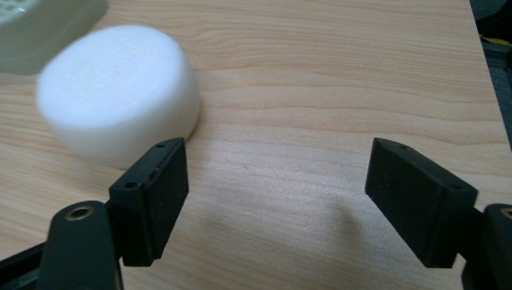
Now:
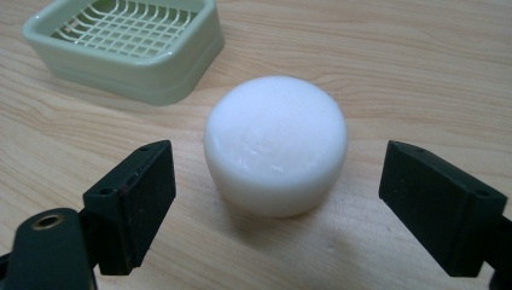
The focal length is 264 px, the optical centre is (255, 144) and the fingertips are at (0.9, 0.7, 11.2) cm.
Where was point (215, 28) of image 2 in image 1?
out of view
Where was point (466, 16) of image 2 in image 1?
out of view
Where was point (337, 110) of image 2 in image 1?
[177, 51]
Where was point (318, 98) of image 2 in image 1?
[157, 42]
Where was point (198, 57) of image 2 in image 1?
[68, 19]
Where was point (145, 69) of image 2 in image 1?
out of view
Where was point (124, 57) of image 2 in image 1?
out of view
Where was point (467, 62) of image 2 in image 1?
[344, 10]
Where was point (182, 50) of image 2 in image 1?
[40, 7]
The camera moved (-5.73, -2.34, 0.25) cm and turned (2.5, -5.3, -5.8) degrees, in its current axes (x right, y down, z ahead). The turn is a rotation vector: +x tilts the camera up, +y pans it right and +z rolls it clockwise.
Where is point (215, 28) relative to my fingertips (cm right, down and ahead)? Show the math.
Match in image 1: out of view, so can't triangulate
Depth ≈ 18.5 cm
Right of the camera = (x - centre x) × depth / focal length = (215 - 255) × 18.5 / 264 = -2.8 cm
Down from the camera = (y - centre y) × depth / focal length = (28 - 144) × 18.5 / 264 = -8.1 cm
Offset = (right, down, depth) - fingertips = (-2.8, -8.1, 18.5) - (0.9, 0.7, 11.2) = (-3.7, -8.8, 7.3) cm
Would the fingertips close on that exact spot? no
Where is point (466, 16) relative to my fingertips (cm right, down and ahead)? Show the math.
Match in image 1: out of view, so can't triangulate
Depth ≈ 20.9 cm
Right of the camera ≈ 16.9 cm
Down from the camera ≈ -10.3 cm
Offset = (right, down, depth) - fingertips = (16.9, -10.3, 20.9) - (0.9, 0.7, 11.2) = (16.0, -11.0, 9.7) cm
Would the fingertips close on that exact spot? no
